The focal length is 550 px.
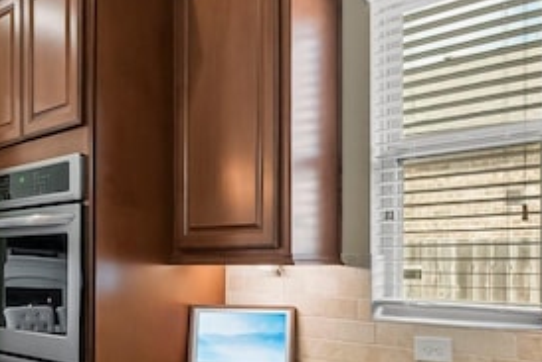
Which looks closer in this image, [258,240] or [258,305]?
[258,240]

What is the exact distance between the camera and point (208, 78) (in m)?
2.02

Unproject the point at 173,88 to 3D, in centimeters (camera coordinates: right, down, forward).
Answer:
(-36, -33, 213)

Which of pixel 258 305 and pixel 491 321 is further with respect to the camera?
pixel 258 305

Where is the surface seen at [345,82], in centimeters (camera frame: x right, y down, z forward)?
(27, -34, 204)

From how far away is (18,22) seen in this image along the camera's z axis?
7.25ft

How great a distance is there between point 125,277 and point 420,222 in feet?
3.36

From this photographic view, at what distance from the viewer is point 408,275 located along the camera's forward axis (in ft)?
6.07

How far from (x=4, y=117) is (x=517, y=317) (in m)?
1.98

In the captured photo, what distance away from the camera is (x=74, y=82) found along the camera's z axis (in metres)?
1.93

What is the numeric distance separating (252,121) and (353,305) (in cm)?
73

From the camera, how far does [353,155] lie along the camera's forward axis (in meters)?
1.98

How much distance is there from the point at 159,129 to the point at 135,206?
30 cm

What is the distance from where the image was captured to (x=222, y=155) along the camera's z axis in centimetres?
195

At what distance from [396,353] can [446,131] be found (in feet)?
2.46

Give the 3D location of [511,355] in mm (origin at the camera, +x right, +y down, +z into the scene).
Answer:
(719, 522, 1572)

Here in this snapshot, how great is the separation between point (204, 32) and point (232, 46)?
15 cm

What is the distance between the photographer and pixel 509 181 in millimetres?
1672

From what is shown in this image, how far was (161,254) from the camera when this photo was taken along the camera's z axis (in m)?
2.03

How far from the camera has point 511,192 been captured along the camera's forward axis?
1.67 m
